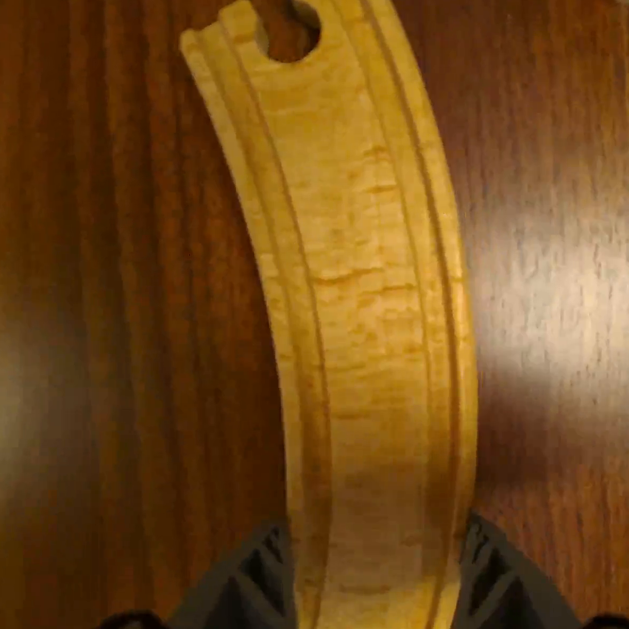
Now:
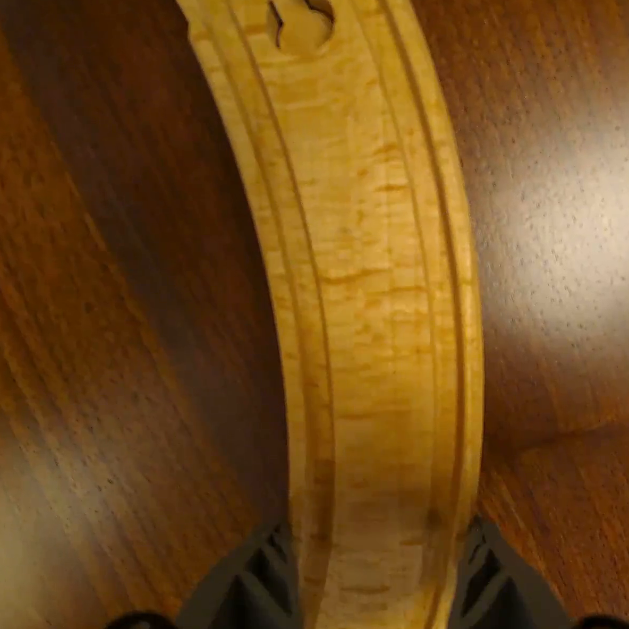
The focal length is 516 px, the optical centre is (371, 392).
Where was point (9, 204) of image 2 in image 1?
out of view
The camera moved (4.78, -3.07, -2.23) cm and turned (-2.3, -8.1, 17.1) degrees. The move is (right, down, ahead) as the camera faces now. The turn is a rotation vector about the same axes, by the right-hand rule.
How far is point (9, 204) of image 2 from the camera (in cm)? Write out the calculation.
Same point in image 1: out of view, so can't triangulate
Estimated depth ≈ 12.4 cm
